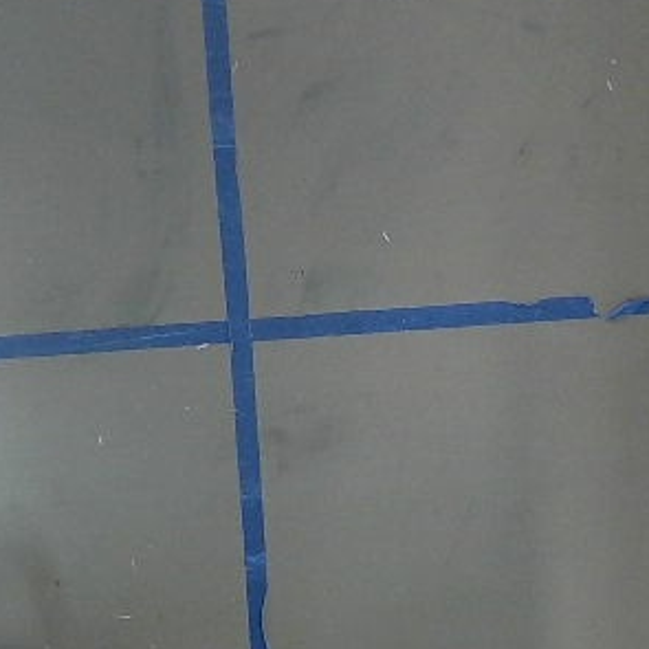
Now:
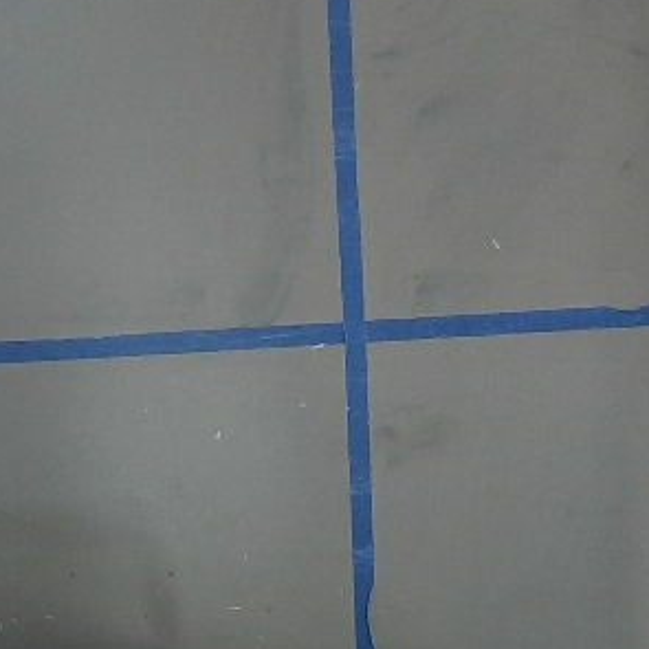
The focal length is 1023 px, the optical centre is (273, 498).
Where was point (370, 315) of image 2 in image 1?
[256, 313]
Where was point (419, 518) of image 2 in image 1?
[312, 522]
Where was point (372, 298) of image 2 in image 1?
[257, 295]
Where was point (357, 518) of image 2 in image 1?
[248, 523]
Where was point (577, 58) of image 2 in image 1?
[468, 36]
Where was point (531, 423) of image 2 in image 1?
[426, 424]
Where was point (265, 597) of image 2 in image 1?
[155, 605]
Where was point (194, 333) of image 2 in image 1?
[71, 333]
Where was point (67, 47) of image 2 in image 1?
out of view
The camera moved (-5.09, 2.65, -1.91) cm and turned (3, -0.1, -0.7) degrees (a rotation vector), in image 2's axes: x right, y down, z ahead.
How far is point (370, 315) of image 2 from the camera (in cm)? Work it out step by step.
Same point in image 1: (256, 313)
Lens distortion: small
Without the rotation = (256, 313) rotated by (-3, 0.1, 0.7) degrees = (260, 368)
Parallax in x = 260 − 370 = -110 px
Pixels from centre = 260 − 273 = -13 px
Depth = (focal length × move right − pixels from centre × move ahead) ÷ parallax = (1023 × (-5.09) − (-13) × (-1.91)) ÷ (-110) = (-5207.07 − 24.83) ÷ (-110) = -5231.9 ÷ (-110) = 47.6 cm
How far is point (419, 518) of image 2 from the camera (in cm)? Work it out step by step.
Same point in image 1: (312, 522)
Lens distortion: small
Without the rotation = (312, 522) rotated by (-3, 0.1, 0.7) degrees = (313, 576)
Parallax in x = 313 − 419 = -106 px
Pixels from centre = 313 − 273 = 40 px
Depth = (focal length × move right − pixels from centre × move ahead) ÷ parallax = (1023 × (-5.09) − 40 × (-1.91)) ÷ (-106) = (-5207.07 − (-76.4)) ÷ (-106) = -5130.67 ÷ (-106) = 48.4 cm
